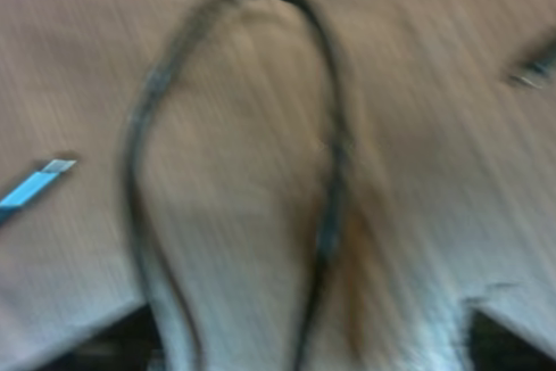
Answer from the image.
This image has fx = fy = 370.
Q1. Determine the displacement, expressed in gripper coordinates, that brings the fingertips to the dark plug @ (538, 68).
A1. Move the gripper 95 mm to the right, 50 mm up and 92 mm forward.

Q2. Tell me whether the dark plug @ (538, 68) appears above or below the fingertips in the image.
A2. In the image, the dark plug @ (538, 68) is above the fingertips.

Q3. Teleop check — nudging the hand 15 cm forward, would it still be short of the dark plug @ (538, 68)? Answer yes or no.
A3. No.

